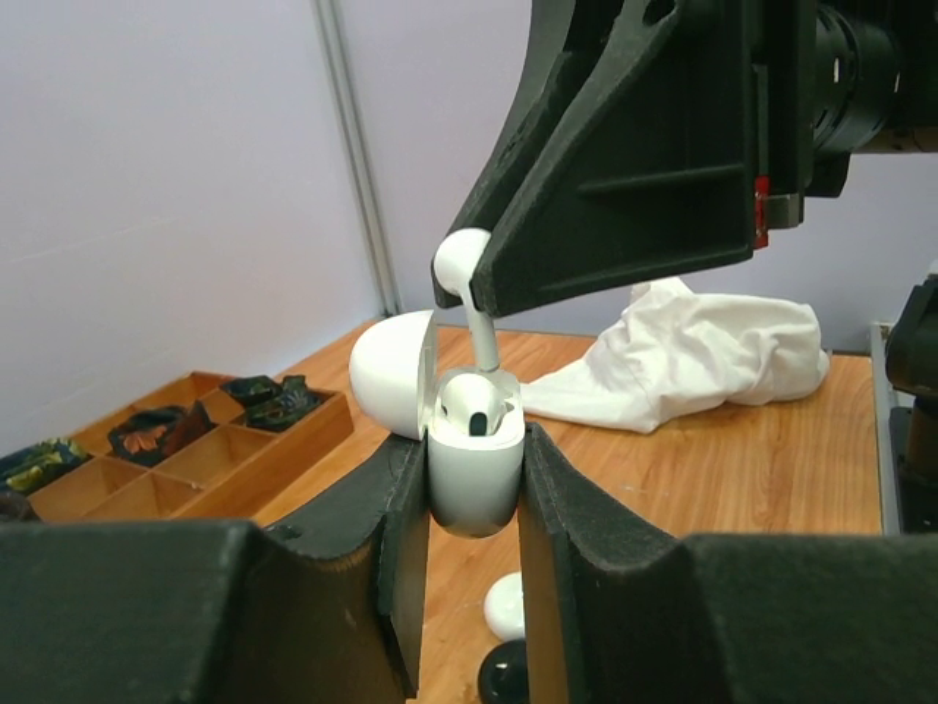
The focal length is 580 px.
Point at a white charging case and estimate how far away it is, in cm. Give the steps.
Pixel: (392, 365)
Opposite edges: (389, 319), (515, 508)
Apparent size = √((515 − 389)² + (508 − 319)²) = 227 px
True size ≈ 4.9 cm
Depth = focal length × true size / apparent size = 580 × 4.9 / 227 = 12.5 cm
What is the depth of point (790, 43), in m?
0.15
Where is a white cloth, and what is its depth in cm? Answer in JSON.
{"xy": [682, 352], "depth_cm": 57.2}
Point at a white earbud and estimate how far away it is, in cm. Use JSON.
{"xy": [474, 404], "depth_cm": 12.3}
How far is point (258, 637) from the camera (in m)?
0.04
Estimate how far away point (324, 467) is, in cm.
57.3
